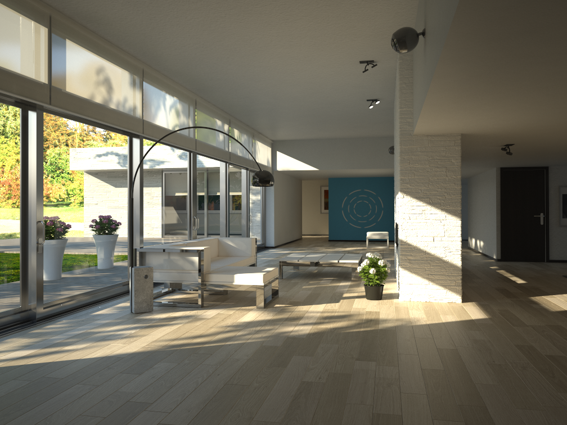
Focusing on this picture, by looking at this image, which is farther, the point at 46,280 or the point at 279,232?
the point at 279,232

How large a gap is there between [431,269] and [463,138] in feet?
5.49

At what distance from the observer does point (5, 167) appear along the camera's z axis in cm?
457

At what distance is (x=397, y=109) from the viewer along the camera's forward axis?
6.44m

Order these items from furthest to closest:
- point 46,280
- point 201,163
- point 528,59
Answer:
point 201,163 > point 46,280 > point 528,59

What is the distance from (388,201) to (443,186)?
36.6ft

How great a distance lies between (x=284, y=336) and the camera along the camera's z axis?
4246mm

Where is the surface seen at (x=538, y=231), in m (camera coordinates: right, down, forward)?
(5.21, 0.40, 10.23)

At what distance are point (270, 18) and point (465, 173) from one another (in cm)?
829

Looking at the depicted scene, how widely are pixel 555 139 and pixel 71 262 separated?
593 centimetres

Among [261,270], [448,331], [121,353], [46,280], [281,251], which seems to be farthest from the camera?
[281,251]

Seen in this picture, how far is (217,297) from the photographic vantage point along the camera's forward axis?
6.18 metres

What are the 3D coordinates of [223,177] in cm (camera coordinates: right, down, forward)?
(-122, -70, 1014)

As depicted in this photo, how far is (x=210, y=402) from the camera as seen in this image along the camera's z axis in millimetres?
2794

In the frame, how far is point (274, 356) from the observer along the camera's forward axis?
145 inches

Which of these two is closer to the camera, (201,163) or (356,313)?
(356,313)

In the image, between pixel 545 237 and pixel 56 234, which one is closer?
pixel 56 234

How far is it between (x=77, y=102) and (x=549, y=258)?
9288mm

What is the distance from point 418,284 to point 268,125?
22.0 ft

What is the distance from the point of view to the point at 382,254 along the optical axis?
39.3 ft

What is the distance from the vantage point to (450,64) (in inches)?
119

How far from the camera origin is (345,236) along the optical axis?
17.1 meters

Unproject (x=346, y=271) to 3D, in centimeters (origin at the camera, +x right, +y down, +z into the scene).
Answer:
(109, 103, 870)
